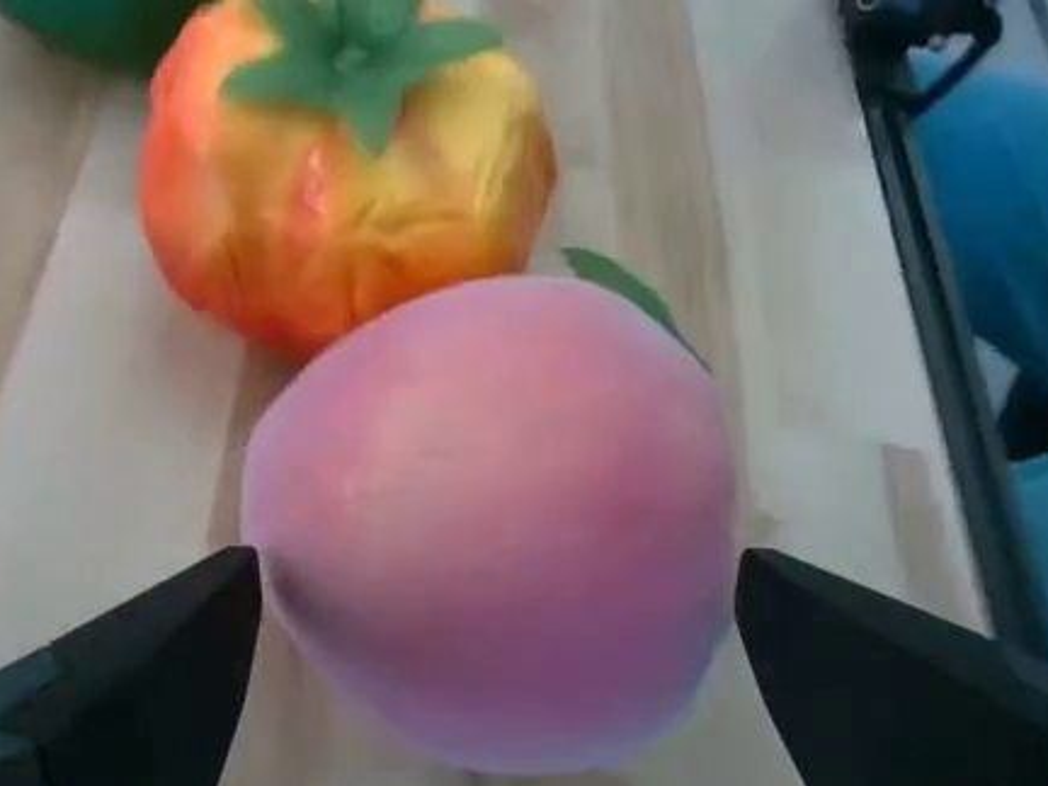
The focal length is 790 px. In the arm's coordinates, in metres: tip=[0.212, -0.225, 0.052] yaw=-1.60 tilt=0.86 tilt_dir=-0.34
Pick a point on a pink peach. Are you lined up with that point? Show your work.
Pink peach: at (496, 547)
Going straight down, the gripper lands at: (504, 581)
Gap right in the picture ~ -0.007 m
Gap up in the picture ~ 0.000 m
Picture right, in the arm's axes = (cos(yaw), sin(yaw)) = (cos(-1.60), sin(-1.60)) = (-0.029, -1.000)
Picture up, in the arm's axes = (-sin(yaw), cos(yaw)) = (1.000, -0.029)
Move = gap right * picture right + gap up * picture up = -0.007 * (-0.029, -1.000) + 0.000 * (1.000, -0.029) = (0.000, 0.007) m
Goal = tip + move = (0.212, -0.225) + (0.000, 0.007) = (0.212, -0.218) m
Length of the move = sqrt(0.000**2 + 0.007**2) = 0.007 m
Lined up (within 0.02 m)? 0.007 < 0.02, so yes
